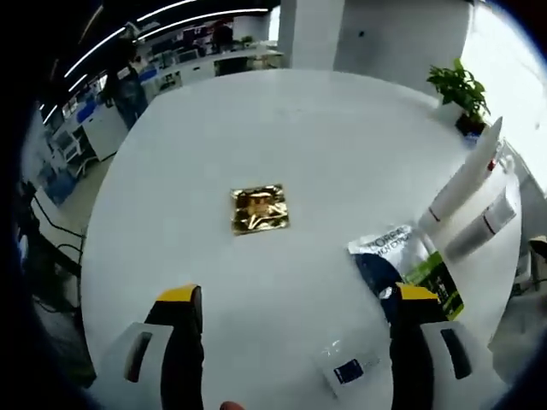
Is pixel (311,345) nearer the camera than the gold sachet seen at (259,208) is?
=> yes
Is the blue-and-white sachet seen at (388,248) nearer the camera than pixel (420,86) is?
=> yes
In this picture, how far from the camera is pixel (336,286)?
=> 15.6 cm, roughly.
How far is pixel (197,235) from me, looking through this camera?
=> Its depth is about 17.9 cm.
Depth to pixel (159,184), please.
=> Depth: 22.0 cm.
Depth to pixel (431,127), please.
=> Maybe 44.6 cm.
